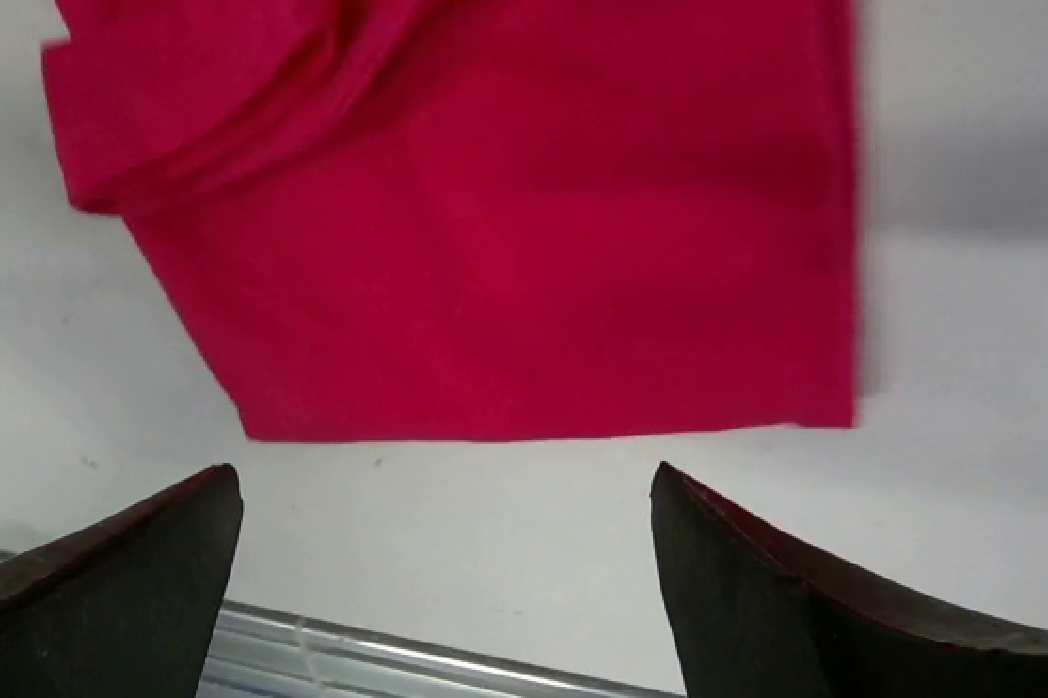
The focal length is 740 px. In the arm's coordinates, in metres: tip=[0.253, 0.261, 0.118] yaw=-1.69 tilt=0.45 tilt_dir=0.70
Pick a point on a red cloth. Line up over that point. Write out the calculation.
Red cloth: pixel (443, 192)
Where the gripper would land: (553, 301)
Offset right in the picture ≈ -0.035 m
Offset up in the picture ≈ 0.029 m
Picture right, in the arm's axes = (cos(yaw), sin(yaw)) = (cos(-1.69), sin(-1.69)) = (-0.119, -0.993)
Picture up, in the arm's axes = (-sin(yaw), cos(yaw)) = (0.993, -0.119)
Move = offset right × picture right + offset up × picture up = -0.035 × (-0.119, -0.993) + 0.029 × (0.993, -0.119) = (0.033, 0.031) m
New position = tip + move = (0.253, 0.261) + (0.033, 0.031) = (0.286, 0.292) m
Distance to move = √(0.033² + 0.031²) = 0.045 m
Already lined up (within 0.02 m)? 0.045 ≥ 0.02, so no
